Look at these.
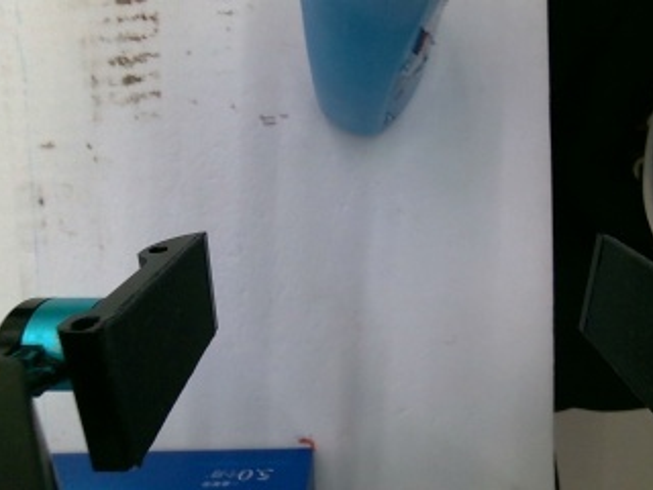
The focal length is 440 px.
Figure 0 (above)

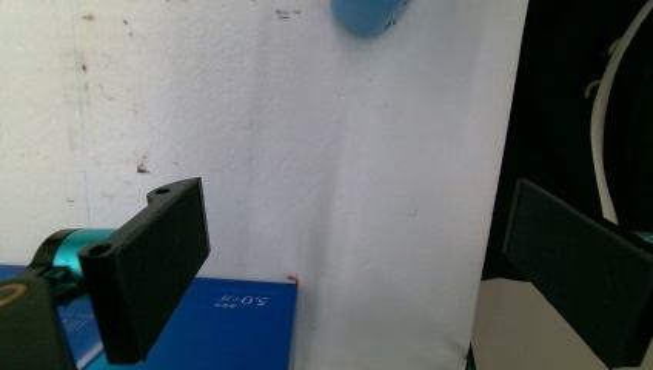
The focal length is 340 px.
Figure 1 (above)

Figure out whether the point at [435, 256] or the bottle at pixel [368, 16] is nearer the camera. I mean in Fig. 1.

The bottle at pixel [368, 16]

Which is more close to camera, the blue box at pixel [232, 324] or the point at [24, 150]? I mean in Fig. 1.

The blue box at pixel [232, 324]

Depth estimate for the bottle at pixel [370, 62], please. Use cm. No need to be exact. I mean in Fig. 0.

16 centimeters

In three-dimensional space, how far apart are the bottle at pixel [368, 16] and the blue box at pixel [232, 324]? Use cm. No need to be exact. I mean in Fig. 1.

20 centimeters

